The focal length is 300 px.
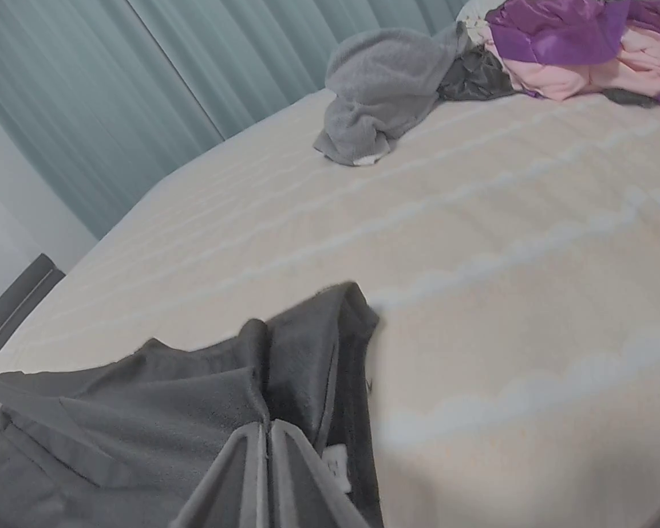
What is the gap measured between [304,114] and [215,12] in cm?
100.2

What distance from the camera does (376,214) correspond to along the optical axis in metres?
0.24

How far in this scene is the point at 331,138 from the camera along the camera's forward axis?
338 mm

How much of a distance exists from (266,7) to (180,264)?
1447mm

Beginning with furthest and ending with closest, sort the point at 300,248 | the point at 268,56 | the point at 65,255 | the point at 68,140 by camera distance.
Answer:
the point at 65,255 > the point at 68,140 > the point at 268,56 > the point at 300,248

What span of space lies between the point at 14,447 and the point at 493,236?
18.13 inches

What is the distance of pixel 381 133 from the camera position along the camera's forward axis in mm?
337

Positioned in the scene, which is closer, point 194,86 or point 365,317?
point 365,317

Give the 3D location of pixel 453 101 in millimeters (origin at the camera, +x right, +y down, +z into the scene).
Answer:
(176, -217, 375)

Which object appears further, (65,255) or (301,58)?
(65,255)

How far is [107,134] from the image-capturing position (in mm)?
1520

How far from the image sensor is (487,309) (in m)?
0.14

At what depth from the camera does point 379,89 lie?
1.086 ft

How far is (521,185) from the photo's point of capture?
0.20 meters

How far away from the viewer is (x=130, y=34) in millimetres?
1133

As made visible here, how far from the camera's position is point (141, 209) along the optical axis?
912mm

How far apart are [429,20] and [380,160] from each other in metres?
1.40

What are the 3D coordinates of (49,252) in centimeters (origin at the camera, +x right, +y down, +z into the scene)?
(-215.8, -11.4, 165.2)

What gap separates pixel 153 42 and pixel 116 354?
5.723 feet

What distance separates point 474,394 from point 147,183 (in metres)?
2.21

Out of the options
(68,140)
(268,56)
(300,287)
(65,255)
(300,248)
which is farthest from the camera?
(65,255)

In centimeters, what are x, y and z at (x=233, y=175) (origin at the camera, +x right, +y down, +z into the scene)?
(-19.5, -18.7, 58.3)
